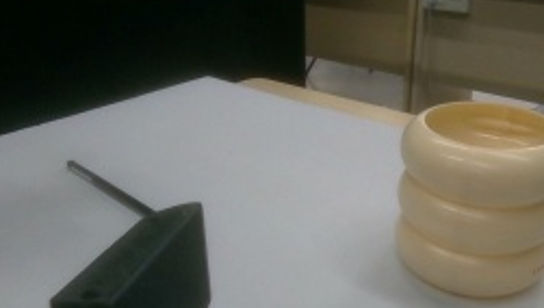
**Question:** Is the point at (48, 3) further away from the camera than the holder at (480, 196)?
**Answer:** Yes

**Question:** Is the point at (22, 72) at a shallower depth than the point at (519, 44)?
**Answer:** Yes

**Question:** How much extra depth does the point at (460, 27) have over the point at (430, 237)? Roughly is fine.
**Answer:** Roughly 114 centimeters

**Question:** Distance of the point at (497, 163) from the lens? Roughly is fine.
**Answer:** Roughly 23 centimeters

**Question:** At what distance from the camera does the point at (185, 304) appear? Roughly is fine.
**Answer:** Roughly 9 centimeters

